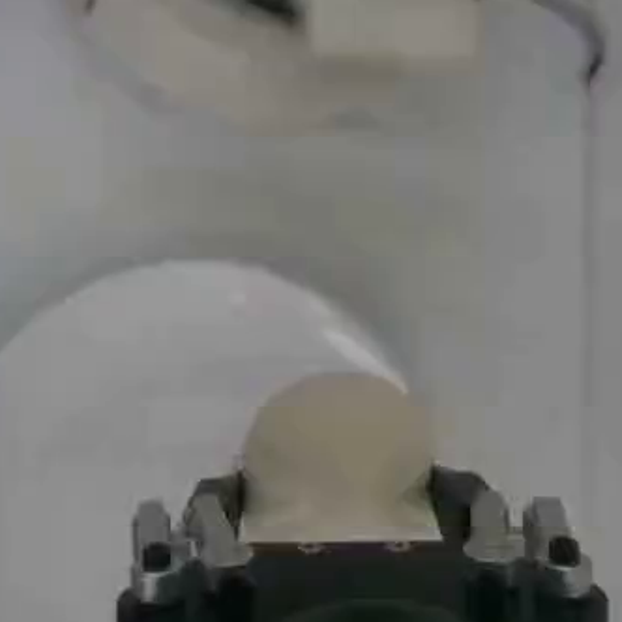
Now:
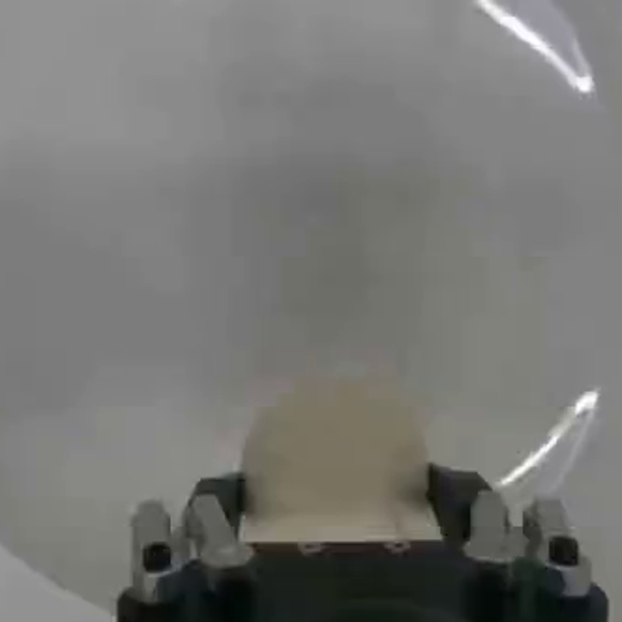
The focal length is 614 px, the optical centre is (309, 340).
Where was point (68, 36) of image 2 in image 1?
[86, 368]
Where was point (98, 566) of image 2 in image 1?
out of view
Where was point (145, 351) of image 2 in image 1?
[104, 569]
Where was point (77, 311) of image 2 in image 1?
[63, 541]
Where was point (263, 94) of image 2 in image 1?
[204, 405]
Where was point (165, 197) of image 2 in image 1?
[132, 468]
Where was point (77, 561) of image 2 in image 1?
out of view
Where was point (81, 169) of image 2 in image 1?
[80, 448]
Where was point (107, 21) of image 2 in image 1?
[112, 360]
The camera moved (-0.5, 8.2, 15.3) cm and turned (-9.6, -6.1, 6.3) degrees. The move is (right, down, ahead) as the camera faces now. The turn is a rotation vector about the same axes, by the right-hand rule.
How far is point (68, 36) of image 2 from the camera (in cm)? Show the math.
In image 1: (86, 368)
Lens distortion: small
Without the rotation = (86, 368) rotated by (9.6, 6.1, -6.3) degrees = (156, 286)
Shift in y = 286 - 36 = 250 px
Pixels from centre = 286 - 340 = -54 px
Depth = (focal length * move down - pixels from centre * move ahead) / shift = (614 * 8.2 - (-54) * 15.3) / 250 = (5034.8 - (-826.2)) / 250 = 5861 / 250 = 23.4 cm
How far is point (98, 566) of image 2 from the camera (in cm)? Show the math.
In image 1: out of view, so can't triangulate
Depth by eye: about 23.9 cm
